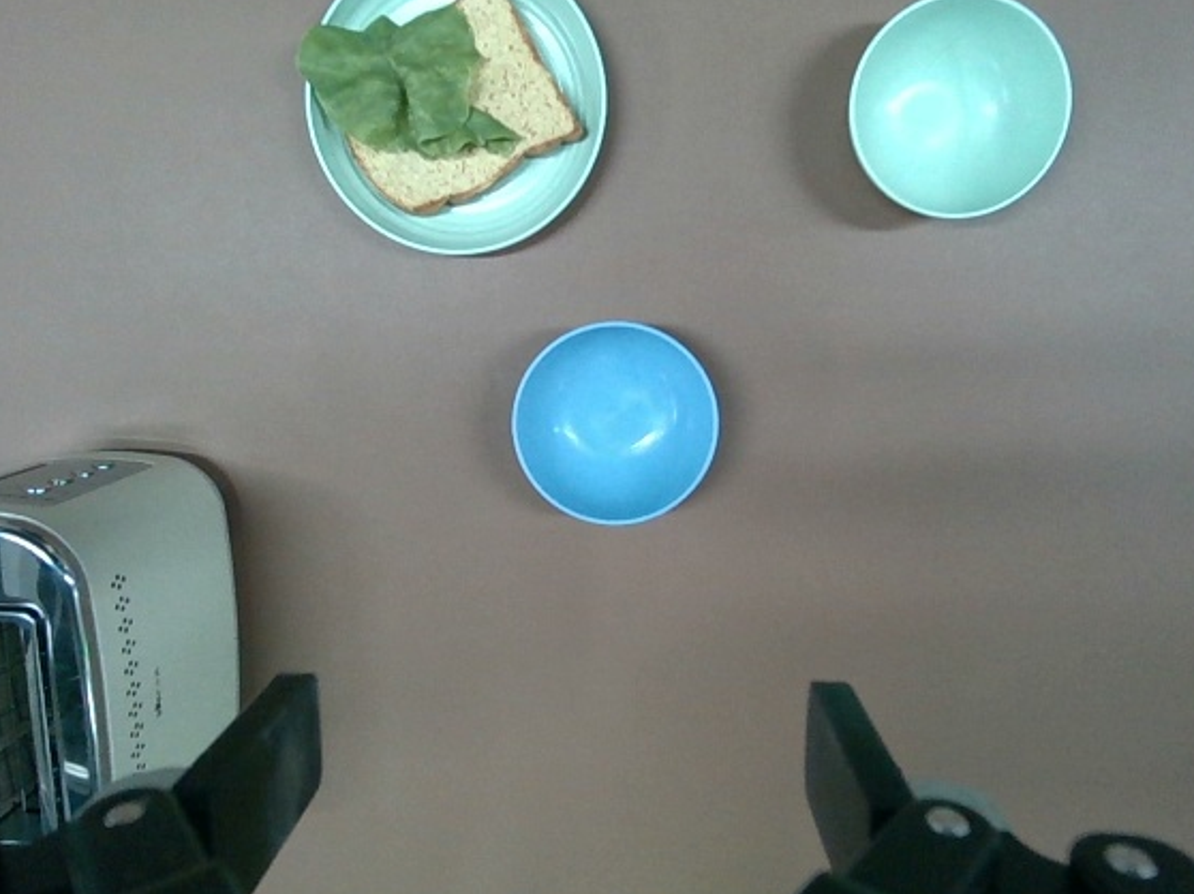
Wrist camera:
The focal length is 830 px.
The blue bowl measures 14 centimeters across.
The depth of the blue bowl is 58 centimeters.
